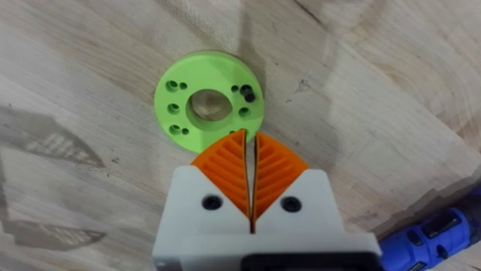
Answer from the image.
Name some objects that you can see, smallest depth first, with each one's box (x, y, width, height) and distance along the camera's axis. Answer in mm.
- black screw: [280, 196, 22, 16]; 104 mm
- black screw: [202, 195, 20, 16]; 110 mm
- green round plastic flange: [155, 51, 109, 102]; 208 mm
- black screw: [437, 245, 12, 15]; 277 mm
- blue power tool: [380, 187, 101, 84]; 280 mm

